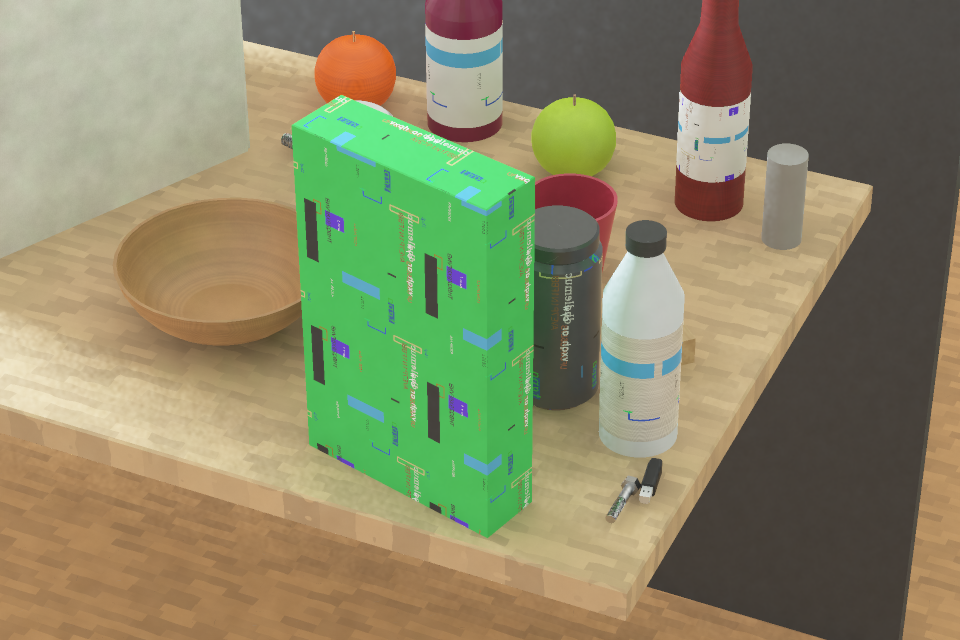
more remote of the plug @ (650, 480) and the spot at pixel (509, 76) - The spot at pixel (509, 76).
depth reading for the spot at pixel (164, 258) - 2.10 meters.
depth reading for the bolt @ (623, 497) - 1.87 meters.
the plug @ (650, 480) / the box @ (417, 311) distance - 0.24 meters.
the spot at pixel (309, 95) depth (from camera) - 2.36 meters.
